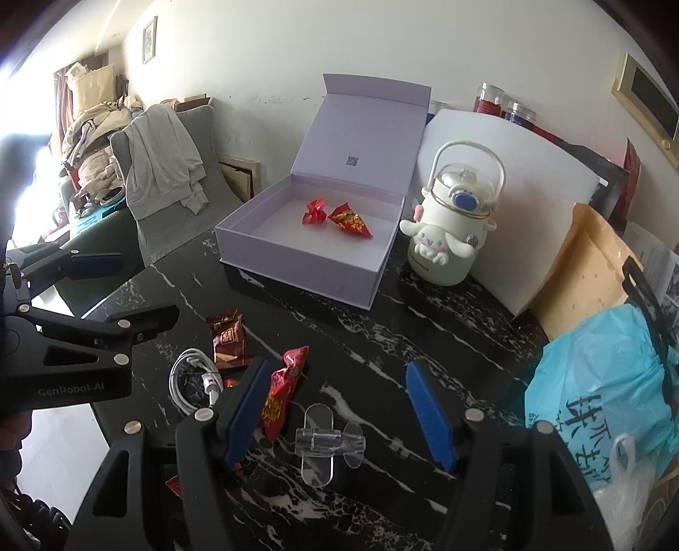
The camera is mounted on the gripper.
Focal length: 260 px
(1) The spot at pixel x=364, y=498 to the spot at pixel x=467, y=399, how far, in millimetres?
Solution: 147
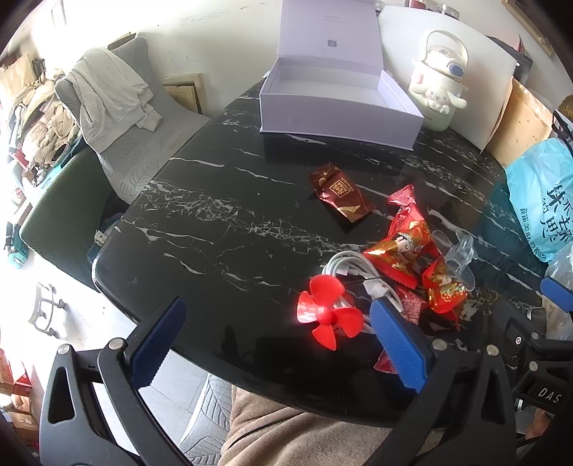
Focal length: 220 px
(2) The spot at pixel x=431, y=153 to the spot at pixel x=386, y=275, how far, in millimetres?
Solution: 237
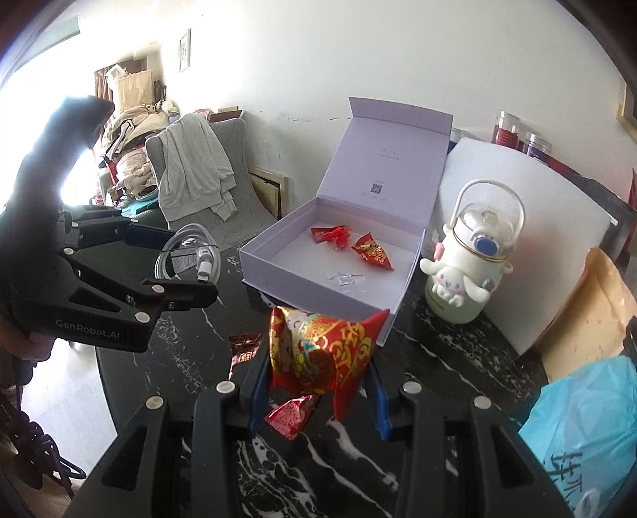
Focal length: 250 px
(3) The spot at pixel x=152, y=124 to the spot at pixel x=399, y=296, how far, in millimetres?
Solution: 2487
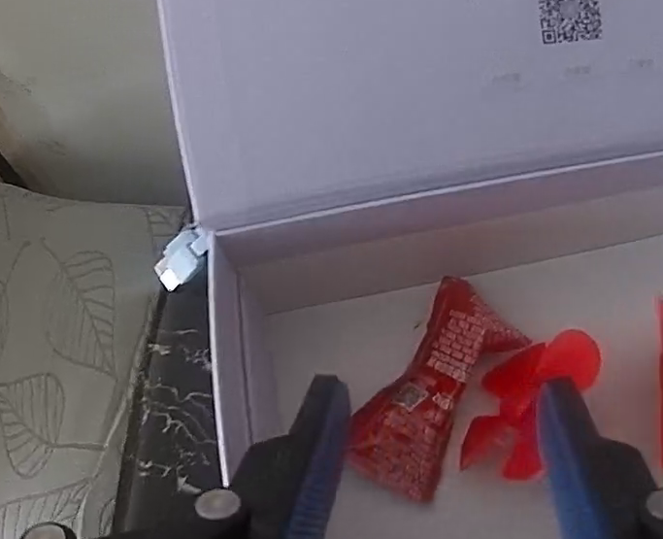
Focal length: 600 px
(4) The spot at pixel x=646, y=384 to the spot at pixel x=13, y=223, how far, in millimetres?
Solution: 657
